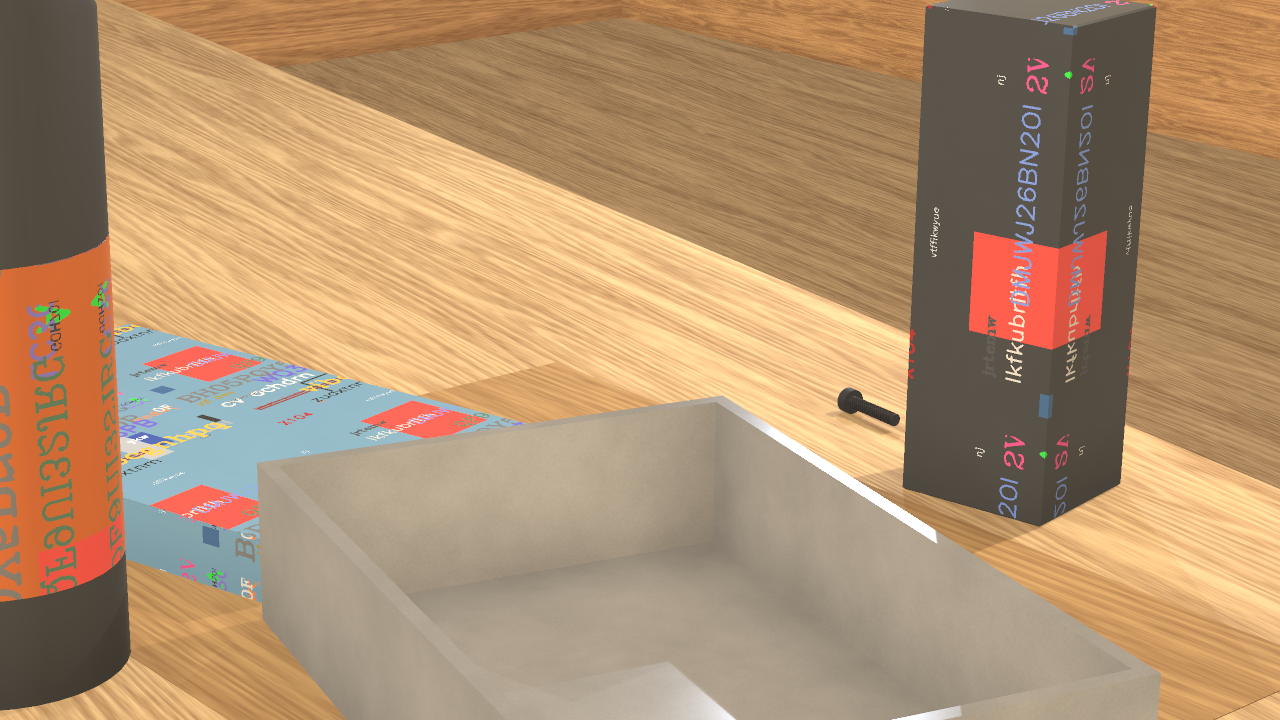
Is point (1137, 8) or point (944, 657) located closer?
point (944, 657)

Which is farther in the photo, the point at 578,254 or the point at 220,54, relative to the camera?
the point at 220,54

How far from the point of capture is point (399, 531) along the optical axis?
949 mm

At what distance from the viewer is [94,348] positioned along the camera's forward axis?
85.5 centimetres

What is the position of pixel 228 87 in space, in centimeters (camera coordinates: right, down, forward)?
(-29.9, -19.8, 184.7)

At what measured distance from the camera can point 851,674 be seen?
89.5cm

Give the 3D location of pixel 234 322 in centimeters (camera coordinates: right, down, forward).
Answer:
(-20.7, -1.9, 129.6)

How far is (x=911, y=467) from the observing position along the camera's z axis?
107.5cm

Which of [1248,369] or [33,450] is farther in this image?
[1248,369]

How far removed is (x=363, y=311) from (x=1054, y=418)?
0.427 meters

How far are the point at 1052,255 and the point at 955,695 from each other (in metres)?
0.222

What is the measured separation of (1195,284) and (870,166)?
0.791 metres

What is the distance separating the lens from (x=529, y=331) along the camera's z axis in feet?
4.226

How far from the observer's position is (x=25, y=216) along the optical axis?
82.0cm

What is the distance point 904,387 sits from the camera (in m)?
1.211

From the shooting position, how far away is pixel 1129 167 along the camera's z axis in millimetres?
1035

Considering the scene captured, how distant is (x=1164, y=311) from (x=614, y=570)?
256.6cm
